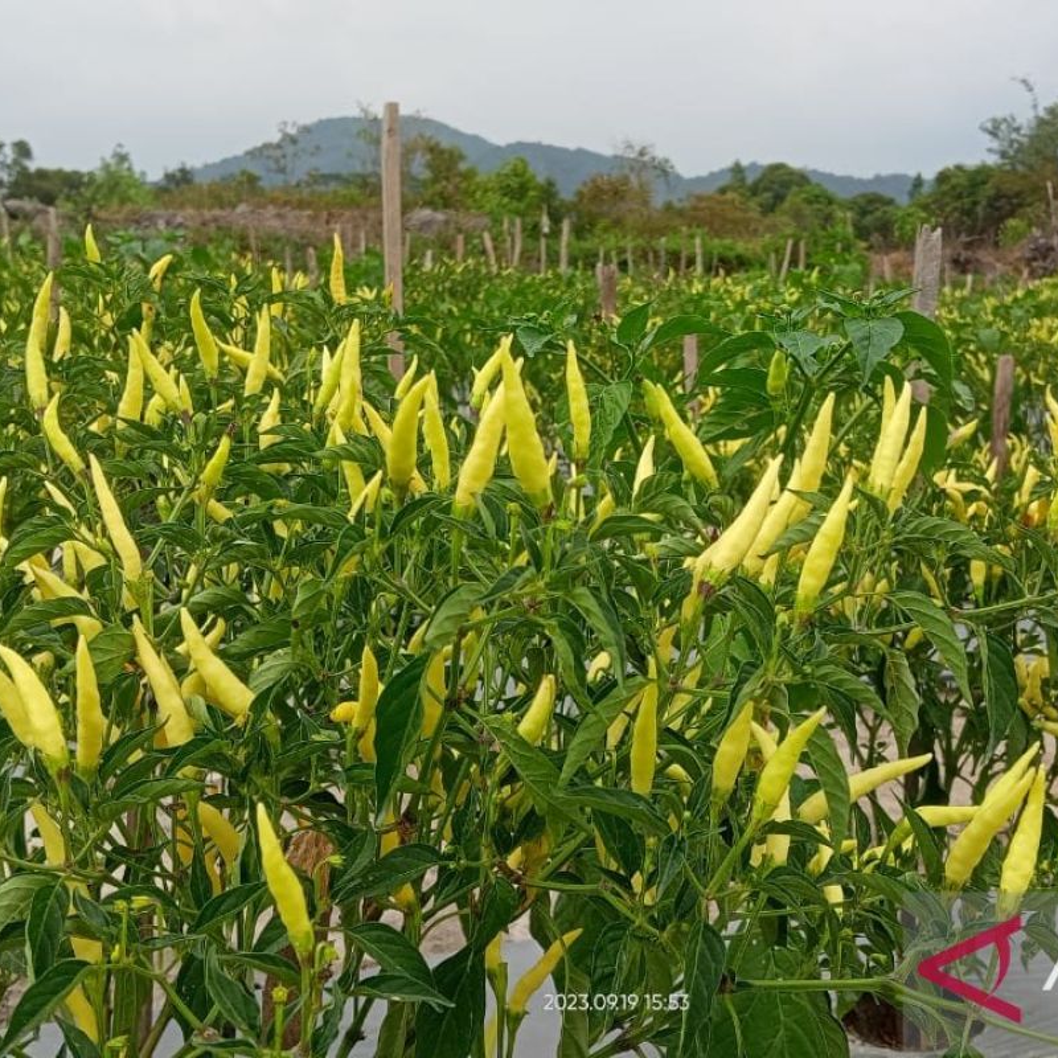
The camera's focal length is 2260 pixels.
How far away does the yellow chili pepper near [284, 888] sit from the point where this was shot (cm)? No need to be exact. Around 87cm.
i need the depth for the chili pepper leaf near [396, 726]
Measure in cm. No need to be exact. Roughly 88cm from the viewpoint.
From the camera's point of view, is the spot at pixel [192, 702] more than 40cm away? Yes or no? Yes
